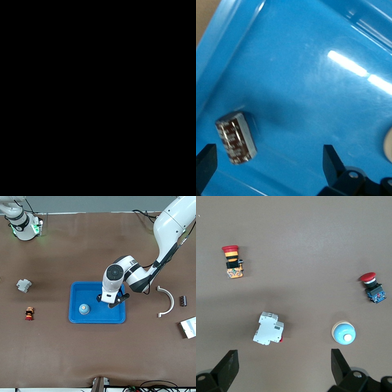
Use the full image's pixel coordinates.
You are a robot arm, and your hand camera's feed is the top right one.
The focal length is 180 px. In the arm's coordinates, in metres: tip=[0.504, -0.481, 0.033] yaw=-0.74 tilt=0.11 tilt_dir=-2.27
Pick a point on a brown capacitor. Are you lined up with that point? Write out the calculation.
Brown capacitor: pixel (235, 137)
Where the gripper would land: (271, 135)
Offset right in the image ≈ -0.033 m
Offset up in the image ≈ 0.012 m
Image right, in the arm's axes = (cos(yaw), sin(yaw)) = (cos(-0.74), sin(-0.74)) = (0.738, -0.674)
Image up, in the arm's axes = (-sin(yaw), cos(yaw)) = (0.674, 0.738)
Move = offset right × image right + offset up × image up = -0.033 × (0.738, -0.674) + 0.012 × (0.674, 0.738) = (-0.016, 0.031) m
New position = tip + move = (0.504, -0.481) + (-0.016, 0.031) = (0.488, -0.450) m
Length of the move = √((-0.016)² + 0.031²) = 0.035 m
Lined up (within 0.02 m)? 0.035 ≥ 0.02, so no
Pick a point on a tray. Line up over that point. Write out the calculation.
Tray: pixel (215, 42)
Where the gripper would land: (271, 135)
Offset right in the image ≈ -0.042 m
Offset up in the image ≈ 0.101 m
Image right, in the arm's axes = (cos(yaw), sin(yaw)) = (cos(-0.74), sin(-0.74)) = (0.738, -0.674)
Image up, in the arm's axes = (-sin(yaw), cos(yaw)) = (0.674, 0.738)
Move = offset right × image right + offset up × image up = -0.042 × (0.738, -0.674) + 0.101 × (0.674, 0.738) = (0.037, 0.103) m
New position = tip + move = (0.504, -0.481) + (0.037, 0.103) = (0.541, -0.378) m
Length of the move = √(0.037² + 0.103²) = 0.109 m
Lined up before moving (within 0.02 m)? 0.109 ≥ 0.02, so no
